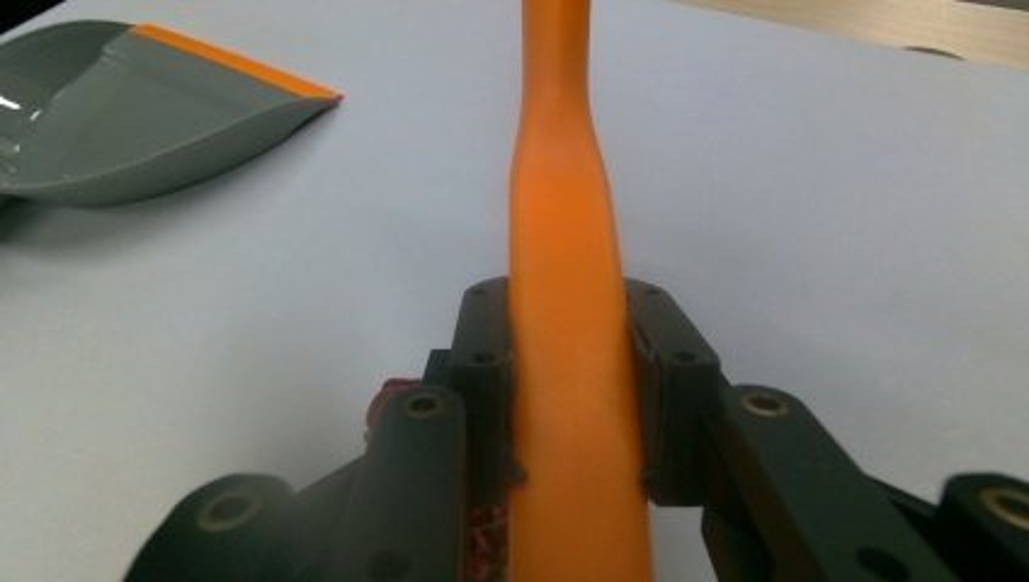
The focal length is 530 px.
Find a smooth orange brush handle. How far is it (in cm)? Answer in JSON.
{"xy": [581, 532], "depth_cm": 7.4}
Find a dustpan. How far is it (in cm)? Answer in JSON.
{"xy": [141, 110], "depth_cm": 29.2}
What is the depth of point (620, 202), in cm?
22.6
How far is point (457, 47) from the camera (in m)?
0.30
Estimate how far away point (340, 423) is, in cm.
17.9
